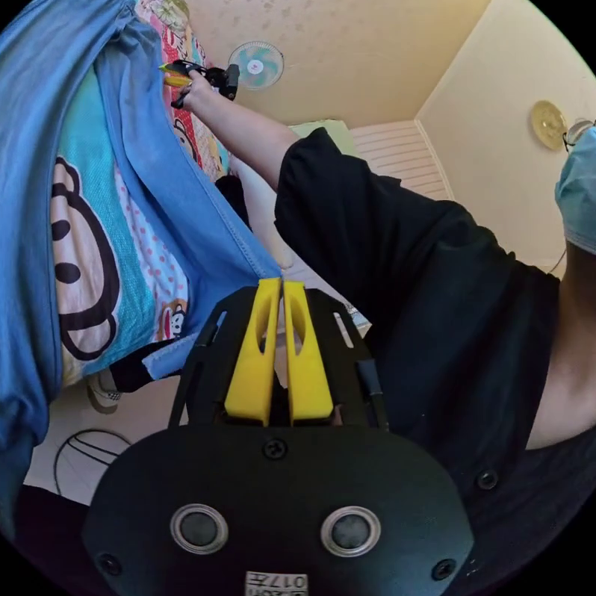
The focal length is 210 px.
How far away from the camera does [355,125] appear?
2.157 meters

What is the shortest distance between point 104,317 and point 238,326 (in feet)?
0.572

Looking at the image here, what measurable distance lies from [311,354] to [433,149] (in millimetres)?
3587

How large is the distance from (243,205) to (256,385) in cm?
60.0

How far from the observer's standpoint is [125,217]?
0.671 ft

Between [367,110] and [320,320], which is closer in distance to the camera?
[320,320]

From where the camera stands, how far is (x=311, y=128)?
6.062 feet

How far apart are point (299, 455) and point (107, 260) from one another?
249mm

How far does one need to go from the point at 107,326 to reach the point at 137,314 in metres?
0.048

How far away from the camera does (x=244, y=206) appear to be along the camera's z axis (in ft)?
1.861

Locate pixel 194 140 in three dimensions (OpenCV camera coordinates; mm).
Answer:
(-301, -465, 468)

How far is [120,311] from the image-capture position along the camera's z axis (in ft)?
0.575

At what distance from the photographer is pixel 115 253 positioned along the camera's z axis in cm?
17.9

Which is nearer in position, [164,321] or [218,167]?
[164,321]

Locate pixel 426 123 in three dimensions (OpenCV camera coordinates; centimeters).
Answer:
(184.1, -236.6, 200.2)

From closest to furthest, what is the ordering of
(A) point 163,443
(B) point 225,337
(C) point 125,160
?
(A) point 163,443, (B) point 225,337, (C) point 125,160

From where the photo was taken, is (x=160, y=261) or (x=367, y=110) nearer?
(x=160, y=261)

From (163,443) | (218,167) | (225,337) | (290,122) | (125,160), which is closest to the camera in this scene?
(163,443)

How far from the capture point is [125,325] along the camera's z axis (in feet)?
0.602

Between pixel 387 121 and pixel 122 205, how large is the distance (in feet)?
11.140

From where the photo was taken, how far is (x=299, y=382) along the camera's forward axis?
7.2 cm

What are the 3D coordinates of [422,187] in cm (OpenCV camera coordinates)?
(173.8, -148.5, 238.5)

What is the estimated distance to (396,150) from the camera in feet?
7.449
